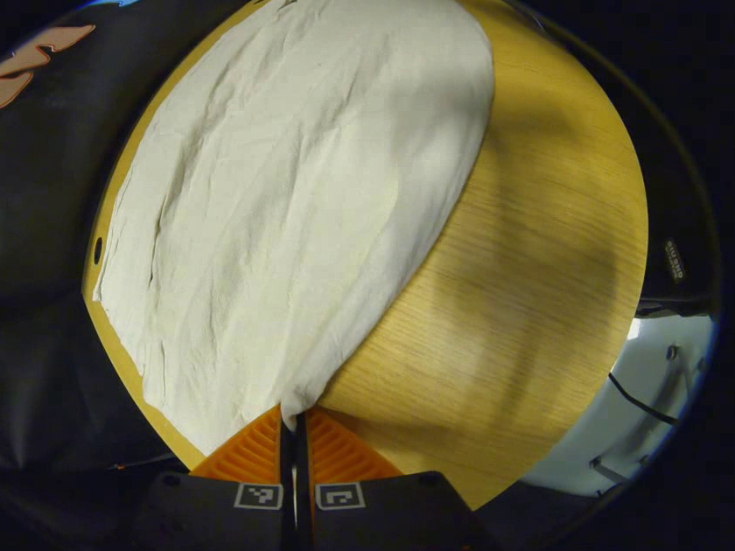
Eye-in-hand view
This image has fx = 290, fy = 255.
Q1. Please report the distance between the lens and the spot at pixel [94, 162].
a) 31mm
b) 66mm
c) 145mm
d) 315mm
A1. d

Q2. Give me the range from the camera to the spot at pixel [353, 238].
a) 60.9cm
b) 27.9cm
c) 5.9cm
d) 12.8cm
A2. d

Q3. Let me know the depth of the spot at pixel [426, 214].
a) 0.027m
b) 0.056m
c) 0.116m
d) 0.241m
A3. c

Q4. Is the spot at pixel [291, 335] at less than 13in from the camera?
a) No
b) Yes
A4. b

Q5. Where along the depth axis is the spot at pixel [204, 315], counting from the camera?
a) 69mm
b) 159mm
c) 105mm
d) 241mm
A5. b

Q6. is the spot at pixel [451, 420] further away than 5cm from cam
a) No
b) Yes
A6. b

